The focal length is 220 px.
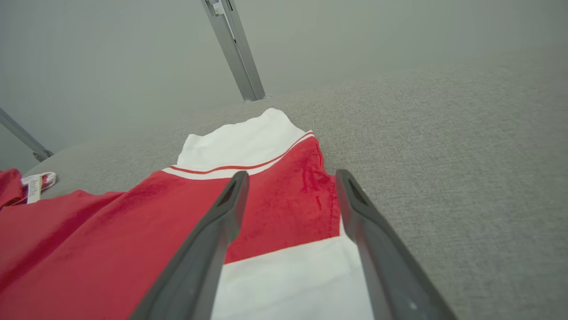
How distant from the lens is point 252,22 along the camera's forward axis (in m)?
0.53

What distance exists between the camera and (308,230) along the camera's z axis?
137 mm

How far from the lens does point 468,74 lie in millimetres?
242

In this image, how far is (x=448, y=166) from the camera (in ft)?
0.51

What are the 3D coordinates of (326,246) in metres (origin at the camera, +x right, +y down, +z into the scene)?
(0.025, 0.051, 0.128)

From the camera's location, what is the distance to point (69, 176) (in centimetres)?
31.4

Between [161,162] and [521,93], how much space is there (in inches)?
15.06

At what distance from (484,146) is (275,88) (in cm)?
54.9

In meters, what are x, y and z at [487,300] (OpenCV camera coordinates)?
(0.097, 0.067, 0.098)

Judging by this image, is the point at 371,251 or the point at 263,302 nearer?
the point at 371,251

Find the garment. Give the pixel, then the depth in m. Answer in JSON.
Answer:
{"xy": [88, 230], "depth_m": 0.188}

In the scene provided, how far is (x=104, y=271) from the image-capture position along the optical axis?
0.522 ft

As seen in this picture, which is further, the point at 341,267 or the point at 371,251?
the point at 341,267

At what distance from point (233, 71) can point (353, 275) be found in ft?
2.03

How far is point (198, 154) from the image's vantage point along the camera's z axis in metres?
0.24

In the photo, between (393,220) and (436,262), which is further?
(393,220)

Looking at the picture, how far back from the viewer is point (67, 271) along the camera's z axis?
0.17 m

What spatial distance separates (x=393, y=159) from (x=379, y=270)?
0.415 feet
